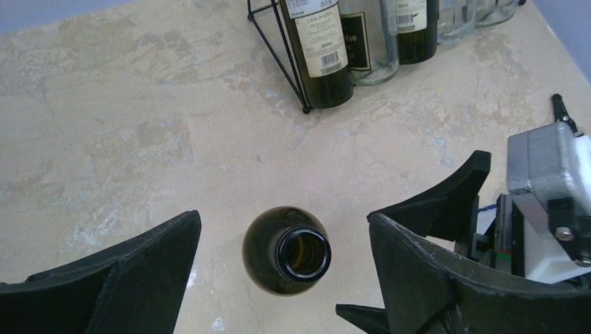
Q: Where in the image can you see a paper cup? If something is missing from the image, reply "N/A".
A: N/A
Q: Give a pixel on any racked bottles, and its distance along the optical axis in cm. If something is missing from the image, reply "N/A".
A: (317, 49), 38 cm
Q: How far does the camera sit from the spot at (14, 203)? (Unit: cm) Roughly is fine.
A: 40 cm.
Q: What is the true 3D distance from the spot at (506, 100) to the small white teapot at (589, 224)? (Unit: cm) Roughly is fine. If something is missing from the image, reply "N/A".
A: N/A
